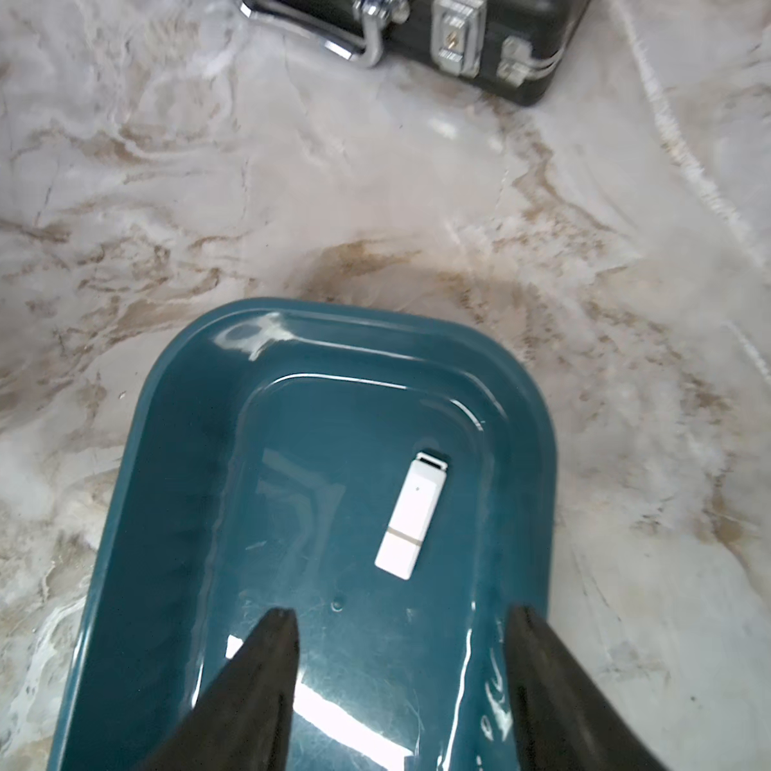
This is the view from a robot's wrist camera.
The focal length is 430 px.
How far must the jaws travel forward to reach the level of the white flash drive at 427,472? Use mm. about 110 mm
Lateral offset direction of the white flash drive at 427,472 relative to the TCP: left or right? right
